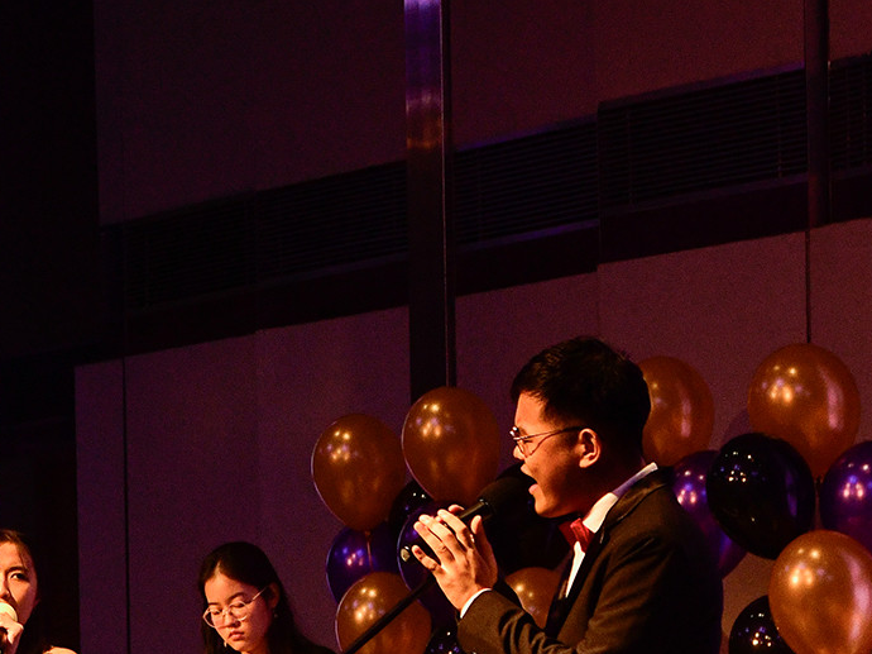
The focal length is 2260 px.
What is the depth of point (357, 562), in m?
6.273
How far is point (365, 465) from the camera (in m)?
6.242
